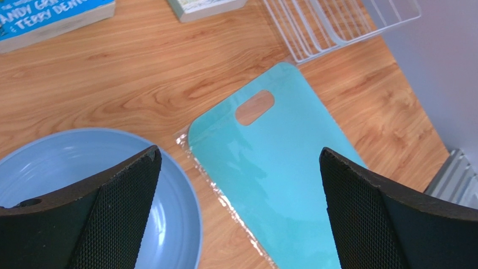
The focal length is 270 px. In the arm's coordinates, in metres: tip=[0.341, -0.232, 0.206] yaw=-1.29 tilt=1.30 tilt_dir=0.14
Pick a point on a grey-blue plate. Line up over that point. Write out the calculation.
Grey-blue plate: at (70, 154)
Spot straight below the gripper: (165, 193)
Error right in the picture ≈ -0.097 m
Error up in the picture ≈ 0.029 m
Picture right, in the arm's axes = (cos(yaw), sin(yaw)) = (cos(-1.29), sin(-1.29)) = (0.277, -0.961)
Picture up, in the arm's axes = (-sin(yaw), cos(yaw)) = (0.961, 0.277)
Move = error right · picture right + error up · picture up = -0.097 · (0.277, -0.961) + 0.029 · (0.961, 0.277) = (0.001, 0.101) m
Target = tip + move = (0.341, -0.232) + (0.001, 0.101) = (0.342, -0.131) m
Length of the move = √(0.001² + 0.101²) = 0.101 m
Lined up already (within 0.02 m)? 0.101 ≥ 0.02, so no
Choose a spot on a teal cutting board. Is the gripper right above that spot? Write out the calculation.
Teal cutting board: at (258, 158)
Spot straight below the gripper: (165, 193)
Error right in the picture ≈ 0.129 m
Error up in the picture ≈ 0.062 m
Picture right, in the arm's axes = (cos(yaw), sin(yaw)) = (cos(-1.29), sin(-1.29)) = (0.277, -0.961)
Picture up, in the arm's axes = (-sin(yaw), cos(yaw)) = (0.961, 0.277)
Move = error right · picture right + error up · picture up = 0.129 · (0.277, -0.961) + 0.062 · (0.961, 0.277) = (0.095, -0.107) m
Target = tip + move = (0.341, -0.232) + (0.095, -0.107) = (0.436, -0.339) m
Length of the move = √(0.095² + (-0.107)²) = 0.143 m
Lined up (within 0.02 m)? 0.143 ≥ 0.02, so no
